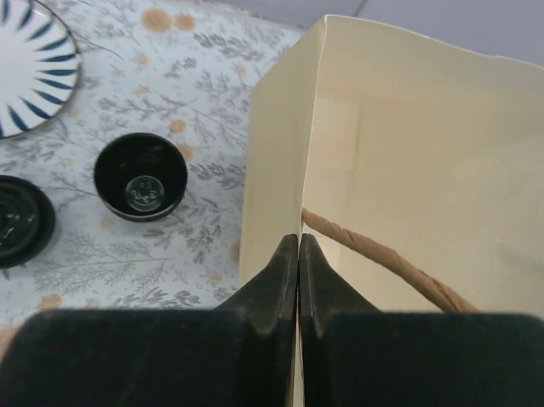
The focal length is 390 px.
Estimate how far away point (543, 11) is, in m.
0.312
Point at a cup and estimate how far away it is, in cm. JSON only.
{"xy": [140, 172], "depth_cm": 46.5}
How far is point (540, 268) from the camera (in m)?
0.295
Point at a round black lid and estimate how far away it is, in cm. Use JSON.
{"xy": [22, 216], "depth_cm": 35.9}
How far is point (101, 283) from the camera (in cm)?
46.3
